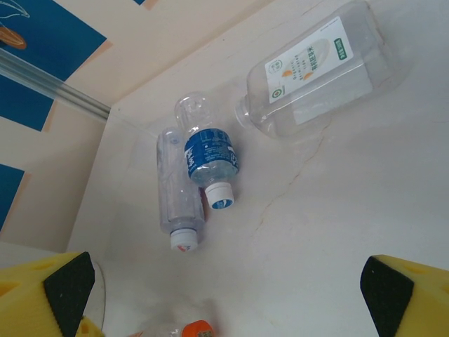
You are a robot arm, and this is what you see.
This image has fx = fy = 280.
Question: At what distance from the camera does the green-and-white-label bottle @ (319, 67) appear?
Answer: Looks like 25.5 centimeters.

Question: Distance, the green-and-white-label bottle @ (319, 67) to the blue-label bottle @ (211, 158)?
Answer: They're about 14.6 centimeters apart.

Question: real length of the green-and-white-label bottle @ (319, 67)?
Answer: 15.4 centimeters.

